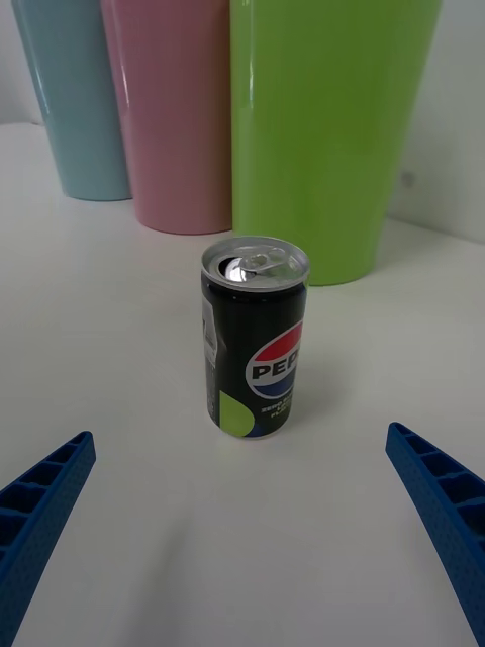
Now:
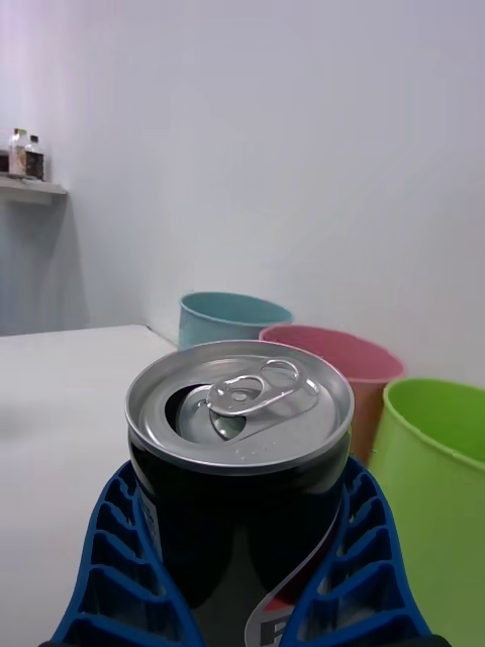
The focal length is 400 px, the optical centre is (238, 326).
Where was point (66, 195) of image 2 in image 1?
out of view
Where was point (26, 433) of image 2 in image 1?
out of view
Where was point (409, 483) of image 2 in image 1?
[255, 59]
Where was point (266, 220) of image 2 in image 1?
out of view
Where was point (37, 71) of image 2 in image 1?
out of view
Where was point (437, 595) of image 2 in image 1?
[298, 176]
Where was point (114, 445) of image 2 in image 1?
out of view
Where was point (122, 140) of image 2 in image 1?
out of view
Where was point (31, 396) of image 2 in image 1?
out of view
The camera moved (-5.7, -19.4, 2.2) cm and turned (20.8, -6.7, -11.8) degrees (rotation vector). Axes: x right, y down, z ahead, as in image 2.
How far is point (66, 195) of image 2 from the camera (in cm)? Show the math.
Match in image 1: out of view, so can't triangulate
Depth ≈ 147.1 cm
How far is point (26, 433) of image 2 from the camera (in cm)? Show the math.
Match in image 1: out of view, so can't triangulate
Depth ≈ 57.8 cm
